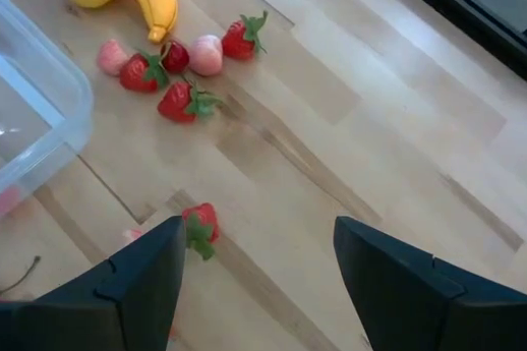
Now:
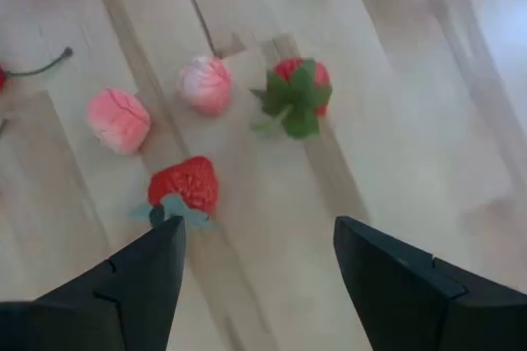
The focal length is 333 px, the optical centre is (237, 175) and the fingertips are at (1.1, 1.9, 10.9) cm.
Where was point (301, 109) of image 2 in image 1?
[201, 241]
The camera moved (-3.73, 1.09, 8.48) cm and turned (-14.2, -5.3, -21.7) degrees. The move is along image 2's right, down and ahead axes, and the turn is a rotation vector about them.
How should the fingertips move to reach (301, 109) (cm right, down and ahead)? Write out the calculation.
In image 1: (201, 241)
Lens distortion: small
Corrected for the turn = (201, 241) rotated by (14.2, 5.3, 21.7) degrees = (226, 147)
Disparity in x = 226 - 301 = -75 px
Pixels from centre = 226 - 237 = -11 px
Depth = (focal length * move right - pixels from centre * move ahead) / disparity = (333 * (-3.73) - (-11) * 8.48) / (-75) = (-1242.09 - (-93.28)) / (-75) = -1148.81 / (-75) = 15.3 cm
Right of the camera = (x - centre x) * depth / focal length = (301 - 237) * 15.3 / 333 = 2.9 cm
Down from the camera = (y - centre y) * depth / focal length = (109 - 175) * 15.3 / 333 = -3.0 cm
Offset = (right, down, depth) - fingertips = (2.9, -3.0, 15.3) - (1.1, 1.9, 10.9) = (1.8, -4.9, 4.4) cm
If I closed now, would that point be between the fingertips? no
